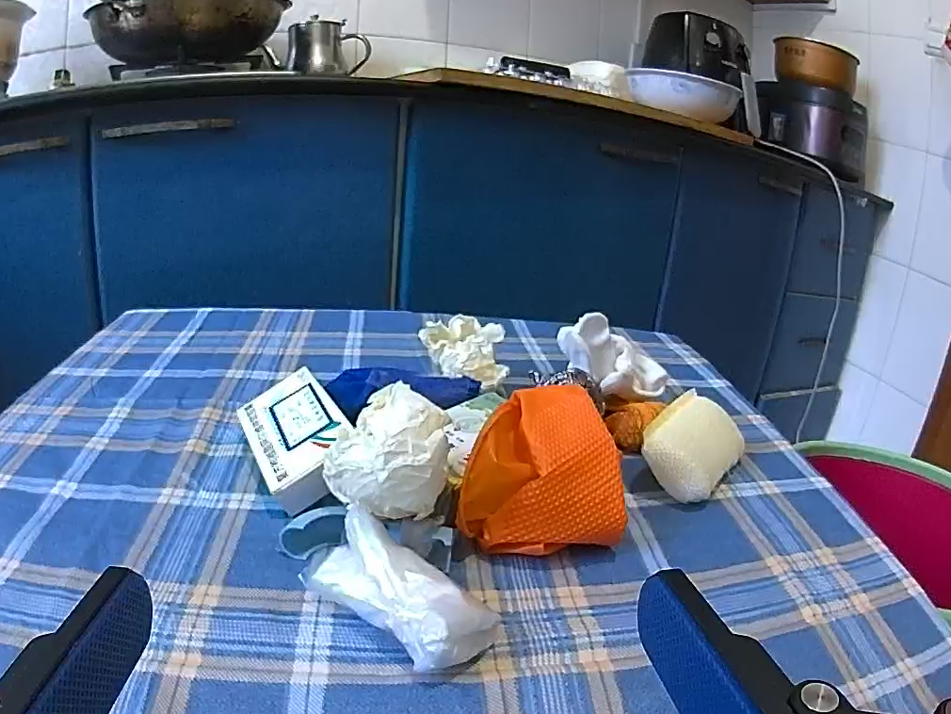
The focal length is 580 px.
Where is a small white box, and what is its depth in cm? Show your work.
Pixel: (290, 425)
Opposite edges: (259, 467), (341, 412)
Apparent size = sqrt((341 - 259)**2 + (467 - 412)**2) = 99 px
Actual size ~ 5.0 cm
Distance from the camera = focal length * actual size / apparent size = 580 * 5.0 / 99 = 29.3 cm
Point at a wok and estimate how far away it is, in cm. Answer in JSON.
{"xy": [185, 21], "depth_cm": 64.7}
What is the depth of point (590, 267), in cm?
82.7
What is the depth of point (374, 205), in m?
0.696
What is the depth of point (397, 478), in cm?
20.7
